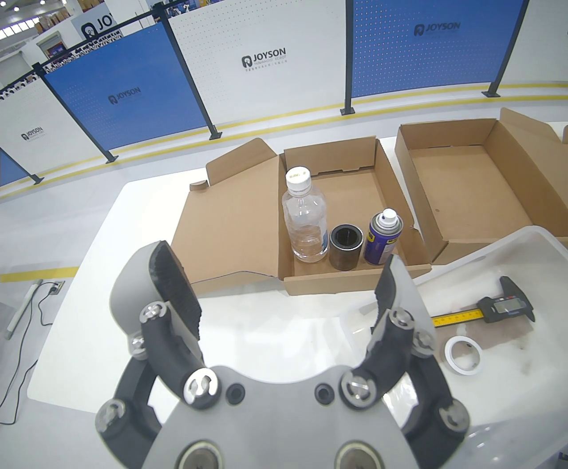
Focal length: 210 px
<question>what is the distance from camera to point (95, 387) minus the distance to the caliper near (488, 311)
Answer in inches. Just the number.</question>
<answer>2.5</answer>
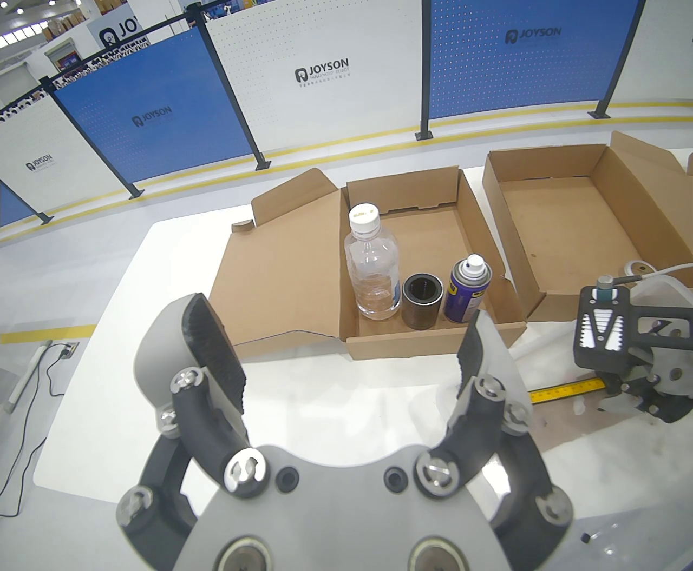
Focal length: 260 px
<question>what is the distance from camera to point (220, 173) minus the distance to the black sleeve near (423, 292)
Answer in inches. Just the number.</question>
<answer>82.2</answer>
